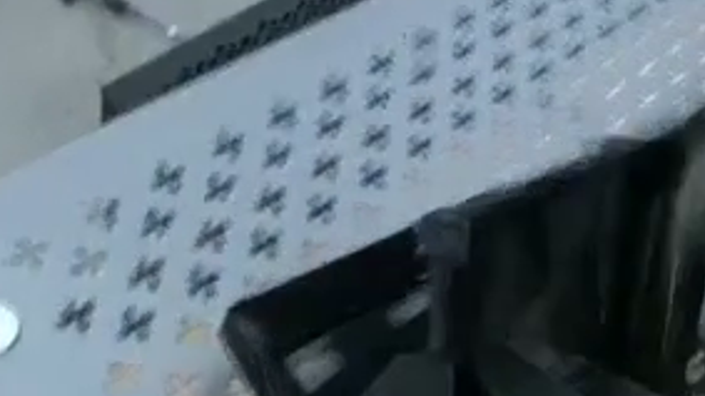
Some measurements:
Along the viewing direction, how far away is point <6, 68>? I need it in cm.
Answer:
The camera is 123.3 cm from point <6, 68>.
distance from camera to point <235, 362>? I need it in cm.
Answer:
Roughly 15.3 cm from the viewpoint.
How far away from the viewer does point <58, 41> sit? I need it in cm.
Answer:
It's about 128.8 cm away.
